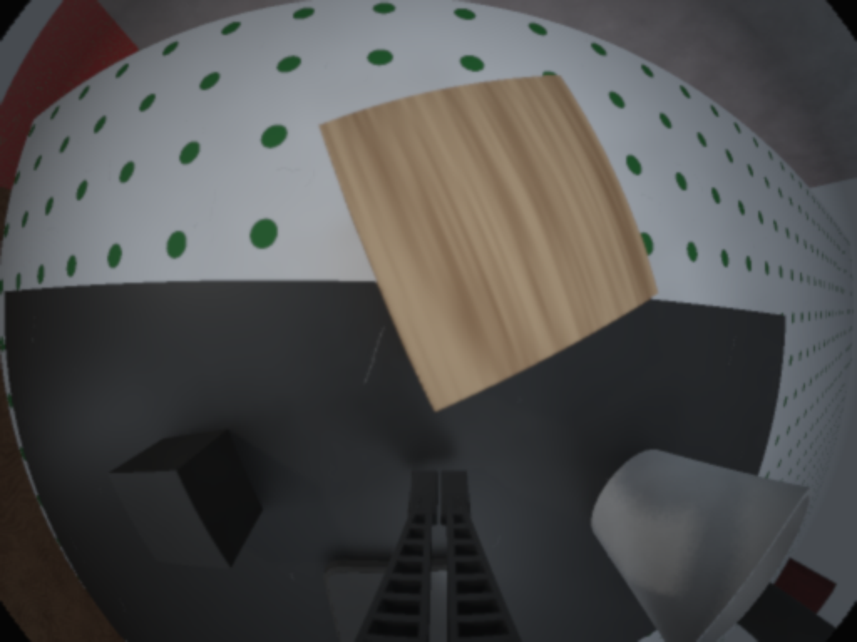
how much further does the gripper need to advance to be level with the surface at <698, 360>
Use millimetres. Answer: Still 40 mm.
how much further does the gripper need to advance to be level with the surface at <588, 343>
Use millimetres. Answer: Still 31 mm.
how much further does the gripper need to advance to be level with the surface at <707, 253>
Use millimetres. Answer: Still 61 mm.
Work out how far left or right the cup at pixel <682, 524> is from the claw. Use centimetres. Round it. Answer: Approximately 9 cm to the right.
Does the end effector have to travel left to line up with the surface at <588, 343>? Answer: nope
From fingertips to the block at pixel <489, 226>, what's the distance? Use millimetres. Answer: roughly 91 mm
